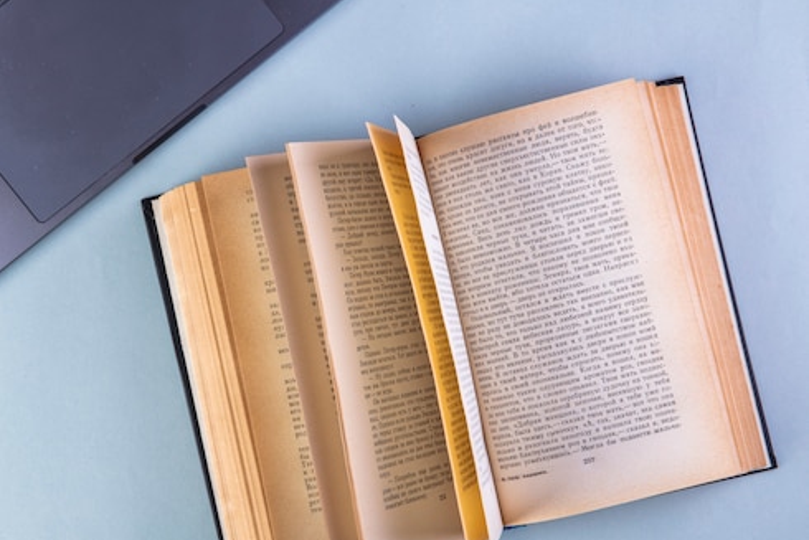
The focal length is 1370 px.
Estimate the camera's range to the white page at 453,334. 63.9cm
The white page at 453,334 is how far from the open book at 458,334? 1.2cm
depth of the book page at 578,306 66.4cm
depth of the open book 65.0cm
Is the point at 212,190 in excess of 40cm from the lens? yes
